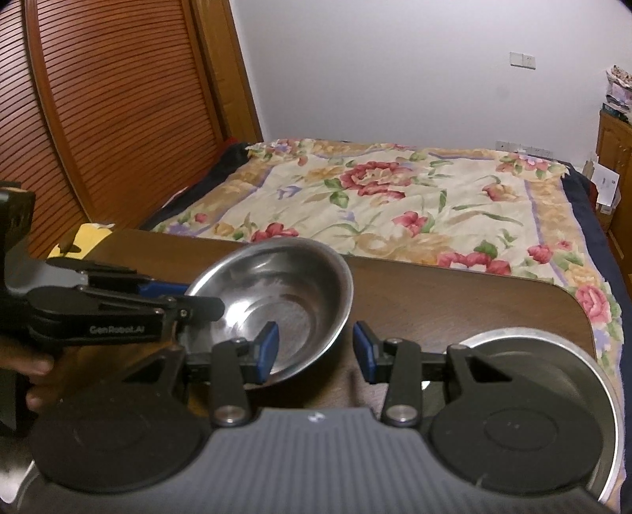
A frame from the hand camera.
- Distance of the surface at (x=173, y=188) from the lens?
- It's 1028mm away.
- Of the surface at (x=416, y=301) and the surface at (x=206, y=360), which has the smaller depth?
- Looks like the surface at (x=206, y=360).
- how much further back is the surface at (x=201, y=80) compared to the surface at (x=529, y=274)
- 482mm.
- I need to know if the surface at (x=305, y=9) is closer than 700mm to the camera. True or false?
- False
